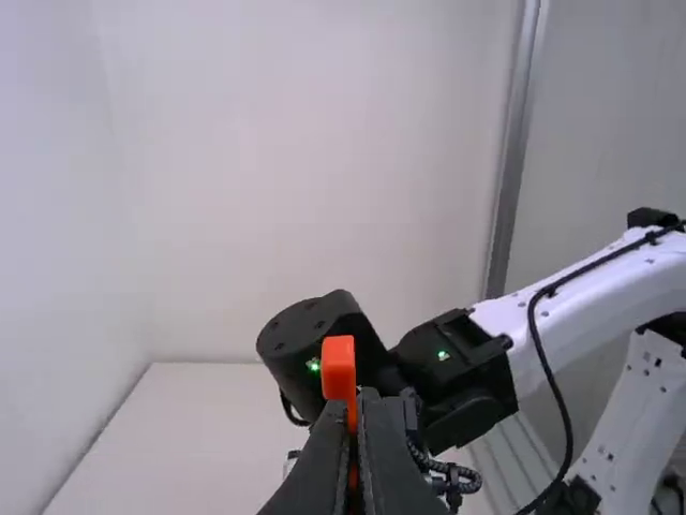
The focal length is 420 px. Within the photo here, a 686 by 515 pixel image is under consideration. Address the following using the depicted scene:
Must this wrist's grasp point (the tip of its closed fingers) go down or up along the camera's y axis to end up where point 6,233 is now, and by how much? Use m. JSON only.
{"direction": "up", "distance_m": 0.073}

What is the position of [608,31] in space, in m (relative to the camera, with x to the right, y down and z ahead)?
(0.479, -0.430, 0.775)

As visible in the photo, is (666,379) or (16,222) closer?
(666,379)

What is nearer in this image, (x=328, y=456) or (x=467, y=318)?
(x=328, y=456)

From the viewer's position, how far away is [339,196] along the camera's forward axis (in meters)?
0.870

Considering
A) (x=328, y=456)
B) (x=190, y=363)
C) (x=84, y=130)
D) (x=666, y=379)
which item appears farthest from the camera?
(x=190, y=363)

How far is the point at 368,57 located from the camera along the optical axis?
78.2 cm

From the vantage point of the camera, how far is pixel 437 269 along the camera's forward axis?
3.071 ft

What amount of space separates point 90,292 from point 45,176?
0.222 m

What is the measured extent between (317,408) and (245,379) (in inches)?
29.05

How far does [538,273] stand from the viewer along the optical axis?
93.6 cm

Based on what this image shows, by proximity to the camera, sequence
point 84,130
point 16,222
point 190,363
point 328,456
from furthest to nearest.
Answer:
point 190,363, point 84,130, point 16,222, point 328,456

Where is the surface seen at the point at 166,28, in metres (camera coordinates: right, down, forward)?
(-0.335, -0.421, 0.748)

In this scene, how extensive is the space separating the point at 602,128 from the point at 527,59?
216 millimetres

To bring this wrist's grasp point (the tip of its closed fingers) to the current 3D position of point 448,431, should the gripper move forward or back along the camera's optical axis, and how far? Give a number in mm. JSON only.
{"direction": "forward", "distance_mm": 175}

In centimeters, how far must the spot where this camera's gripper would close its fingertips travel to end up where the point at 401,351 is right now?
22.8

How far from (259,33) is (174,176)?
319 millimetres

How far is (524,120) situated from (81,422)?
3.246 ft

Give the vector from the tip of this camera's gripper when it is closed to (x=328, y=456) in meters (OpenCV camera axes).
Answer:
(-0.004, -0.005, -0.031)

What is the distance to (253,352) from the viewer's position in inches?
38.79

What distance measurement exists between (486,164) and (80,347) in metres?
0.843

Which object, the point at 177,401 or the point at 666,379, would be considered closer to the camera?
the point at 666,379

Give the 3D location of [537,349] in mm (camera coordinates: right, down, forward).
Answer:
(130, 61, 293)

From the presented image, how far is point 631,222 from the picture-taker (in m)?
0.362

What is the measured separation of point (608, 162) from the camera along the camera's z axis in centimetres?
86.4

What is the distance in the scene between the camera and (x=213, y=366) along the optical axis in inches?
38.81

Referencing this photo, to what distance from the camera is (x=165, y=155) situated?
82.2cm
